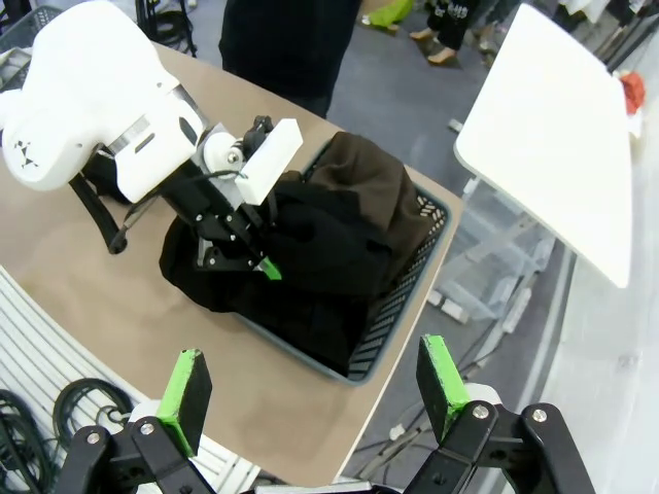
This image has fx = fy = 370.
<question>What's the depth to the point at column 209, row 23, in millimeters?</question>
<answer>Roughly 2005 mm.</answer>
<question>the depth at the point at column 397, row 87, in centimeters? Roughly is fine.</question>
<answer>Roughly 204 cm.</answer>
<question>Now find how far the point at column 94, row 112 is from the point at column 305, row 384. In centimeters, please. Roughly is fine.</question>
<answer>Roughly 45 cm.</answer>
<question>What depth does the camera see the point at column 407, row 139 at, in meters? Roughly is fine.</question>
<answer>Roughly 1.90 m.</answer>
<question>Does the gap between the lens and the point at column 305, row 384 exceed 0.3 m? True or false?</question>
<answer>True.</answer>
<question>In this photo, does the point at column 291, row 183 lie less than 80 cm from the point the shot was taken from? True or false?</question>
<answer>True.</answer>
